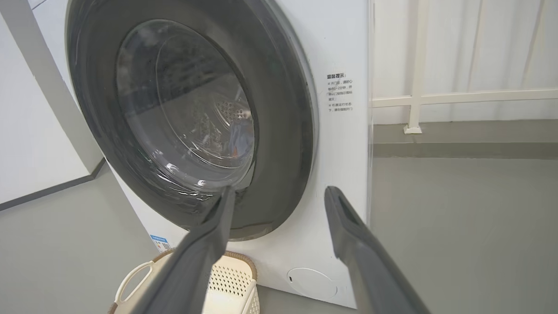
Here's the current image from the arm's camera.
Question: Depth estimate for pixel [36, 172], please. Give it in millimetres. Answer in a sentence.
Answer: It's 1371 millimeters away.

Question: Looking at this photo, would you say pixel [26, 48] is nearer to the camera than pixel [425, 203]? Answer yes or no.
Answer: no

Question: Report the depth value at pixel [522, 265]. Give it in millimetres. Tell me briefly.
Answer: Approximately 502 millimeters.

Question: Tell me the distance from the viewpoint to pixel [25, 149]. Give it in millimetres. Answer in a sentence.
Answer: It's roughly 1307 millimeters from the lens.

Question: Ranking pixel [431, 129] and pixel [151, 35] by distance from the camera, which comes out farther? Answer in a sentence.
Answer: Pixel [431, 129] is farther.

